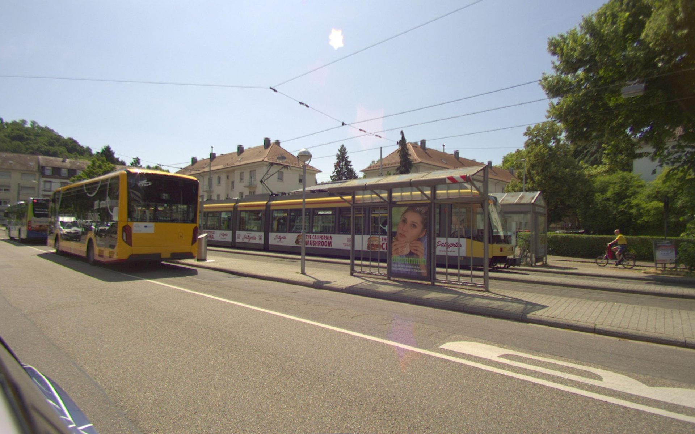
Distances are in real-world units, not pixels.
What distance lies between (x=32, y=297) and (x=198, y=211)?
225 inches

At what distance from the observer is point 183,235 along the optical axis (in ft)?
40.5

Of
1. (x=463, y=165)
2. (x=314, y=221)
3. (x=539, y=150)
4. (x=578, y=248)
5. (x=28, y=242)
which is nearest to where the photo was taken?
(x=314, y=221)

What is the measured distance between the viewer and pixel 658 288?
9.22 metres

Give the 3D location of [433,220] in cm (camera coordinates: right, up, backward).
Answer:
(220, -10, -876)

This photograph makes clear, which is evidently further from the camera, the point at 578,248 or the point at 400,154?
the point at 400,154

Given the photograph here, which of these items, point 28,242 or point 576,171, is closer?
point 28,242

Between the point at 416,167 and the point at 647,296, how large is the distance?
134ft

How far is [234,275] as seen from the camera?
1172 cm

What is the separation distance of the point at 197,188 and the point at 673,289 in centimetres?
1476

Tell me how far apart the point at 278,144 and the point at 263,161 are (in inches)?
361

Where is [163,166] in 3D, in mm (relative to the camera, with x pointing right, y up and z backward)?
(-12008, 3189, -24301)

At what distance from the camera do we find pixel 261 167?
1971 inches

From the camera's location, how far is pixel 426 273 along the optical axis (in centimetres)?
884

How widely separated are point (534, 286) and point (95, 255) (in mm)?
14171

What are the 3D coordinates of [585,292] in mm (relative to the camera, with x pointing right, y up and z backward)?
(6053, -1842, -8980)

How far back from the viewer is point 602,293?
8.73 m

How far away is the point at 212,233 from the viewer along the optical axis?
24651 mm

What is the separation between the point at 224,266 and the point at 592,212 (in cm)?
3816

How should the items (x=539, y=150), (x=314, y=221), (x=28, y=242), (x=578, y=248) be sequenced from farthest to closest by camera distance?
(x=539, y=150) > (x=28, y=242) > (x=578, y=248) > (x=314, y=221)

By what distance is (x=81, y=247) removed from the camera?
14.0 m

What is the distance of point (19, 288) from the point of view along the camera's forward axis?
28.4 feet

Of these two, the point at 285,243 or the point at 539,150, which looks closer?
the point at 285,243
